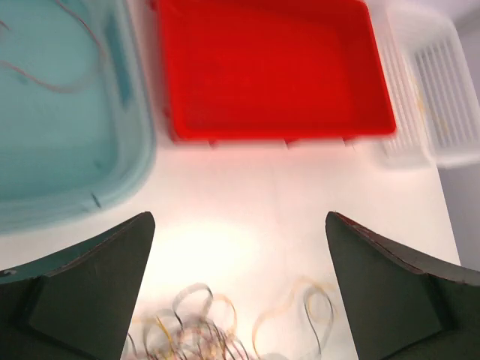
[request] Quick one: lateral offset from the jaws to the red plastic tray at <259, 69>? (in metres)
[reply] I'd say 0.055 m to the right.
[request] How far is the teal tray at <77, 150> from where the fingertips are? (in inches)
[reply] Estimated at 12.2 in.
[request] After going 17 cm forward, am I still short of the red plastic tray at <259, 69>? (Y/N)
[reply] Y.
